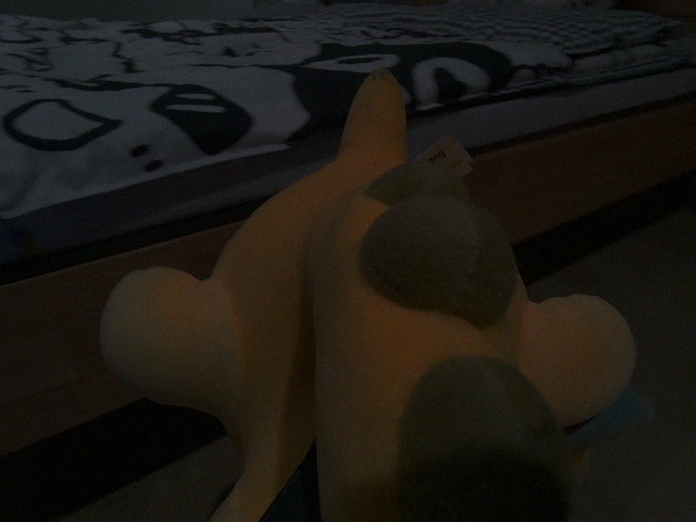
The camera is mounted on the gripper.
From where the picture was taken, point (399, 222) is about 6.2 cm away.
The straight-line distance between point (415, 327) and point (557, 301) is 8.8 cm.
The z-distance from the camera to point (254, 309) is 12.3 cm.
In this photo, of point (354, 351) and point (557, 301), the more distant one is point (557, 301).
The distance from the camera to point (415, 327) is 5.9 cm.
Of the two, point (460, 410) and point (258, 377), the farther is point (258, 377).
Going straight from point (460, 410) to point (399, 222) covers 2.7 cm.
